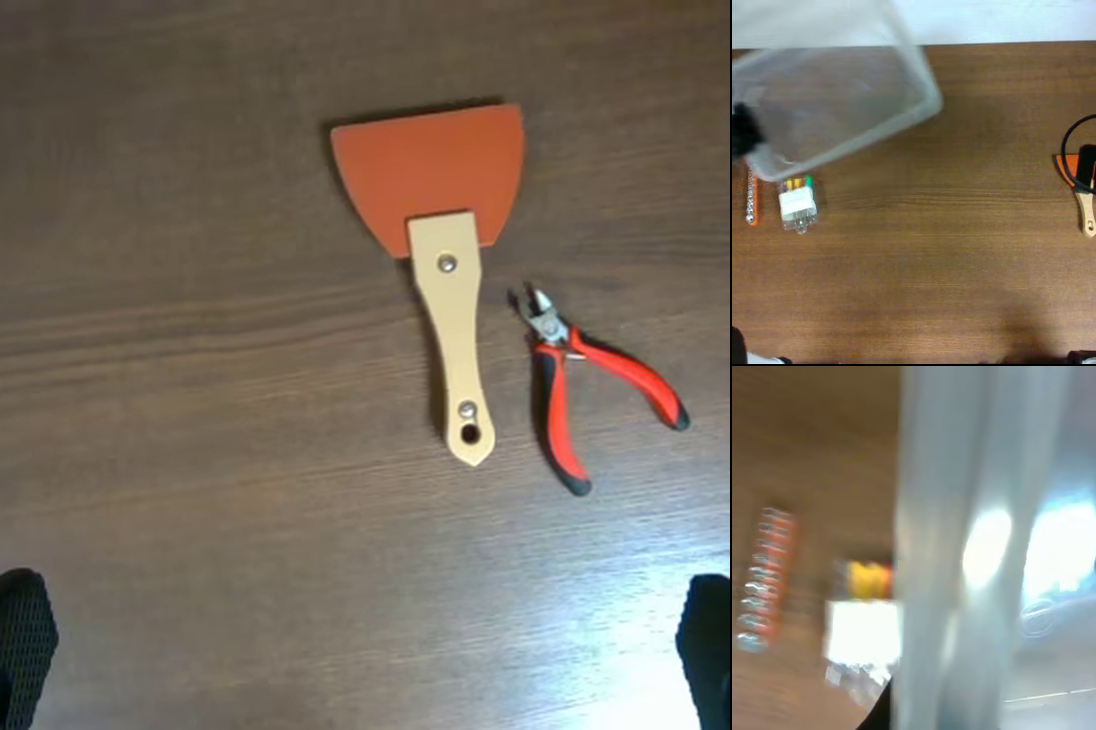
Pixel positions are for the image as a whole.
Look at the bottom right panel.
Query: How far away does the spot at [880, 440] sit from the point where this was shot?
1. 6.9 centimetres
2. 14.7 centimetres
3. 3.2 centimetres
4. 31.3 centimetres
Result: 4
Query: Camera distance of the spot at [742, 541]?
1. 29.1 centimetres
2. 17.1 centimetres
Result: 1
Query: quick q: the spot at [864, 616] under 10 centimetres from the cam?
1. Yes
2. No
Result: 2
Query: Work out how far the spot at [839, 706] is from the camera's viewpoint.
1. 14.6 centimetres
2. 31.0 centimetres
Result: 2
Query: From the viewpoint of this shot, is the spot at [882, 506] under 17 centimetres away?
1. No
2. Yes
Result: 1
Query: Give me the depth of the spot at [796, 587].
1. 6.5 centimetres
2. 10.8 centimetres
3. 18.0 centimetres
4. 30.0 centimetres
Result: 4
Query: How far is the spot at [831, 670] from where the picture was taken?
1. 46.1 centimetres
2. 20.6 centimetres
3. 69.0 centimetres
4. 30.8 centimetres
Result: 4
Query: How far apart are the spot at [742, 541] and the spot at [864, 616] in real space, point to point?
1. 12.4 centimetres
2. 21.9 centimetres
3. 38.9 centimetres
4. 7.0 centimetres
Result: 1
